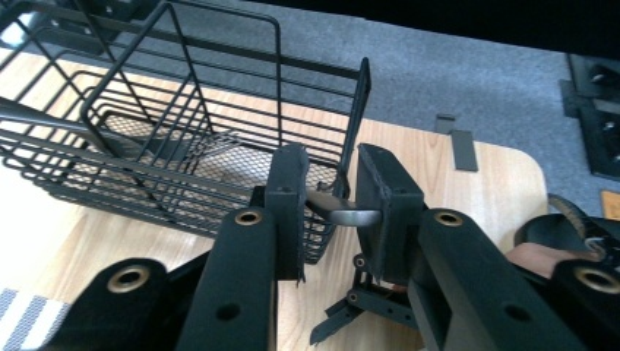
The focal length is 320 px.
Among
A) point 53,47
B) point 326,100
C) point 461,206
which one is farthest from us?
point 53,47

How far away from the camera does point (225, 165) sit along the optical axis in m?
0.277

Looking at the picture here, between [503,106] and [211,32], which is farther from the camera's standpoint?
[211,32]

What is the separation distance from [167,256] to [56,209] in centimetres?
10.2

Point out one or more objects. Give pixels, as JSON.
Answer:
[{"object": "grey metal utensil handle", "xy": [350, 215]}, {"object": "black wire basket", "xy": [220, 88]}]

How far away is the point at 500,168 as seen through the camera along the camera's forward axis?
0.961 feet

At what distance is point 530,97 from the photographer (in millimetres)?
1192

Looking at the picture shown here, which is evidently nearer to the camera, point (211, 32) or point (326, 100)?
point (326, 100)

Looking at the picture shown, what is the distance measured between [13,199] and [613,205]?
1.406 m

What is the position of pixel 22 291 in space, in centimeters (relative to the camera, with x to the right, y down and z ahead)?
(-20.4, 8.2, 22.4)

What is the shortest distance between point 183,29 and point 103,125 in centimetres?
121.1

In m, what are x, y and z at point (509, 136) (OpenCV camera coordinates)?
(0.697, -0.137, 1.103)

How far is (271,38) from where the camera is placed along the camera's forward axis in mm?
1283

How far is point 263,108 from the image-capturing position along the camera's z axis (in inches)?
12.31

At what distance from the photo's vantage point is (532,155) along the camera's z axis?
1.073 m

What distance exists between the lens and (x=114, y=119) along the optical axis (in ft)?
0.929

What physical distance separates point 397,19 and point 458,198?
100.2 cm

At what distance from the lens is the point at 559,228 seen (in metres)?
0.239
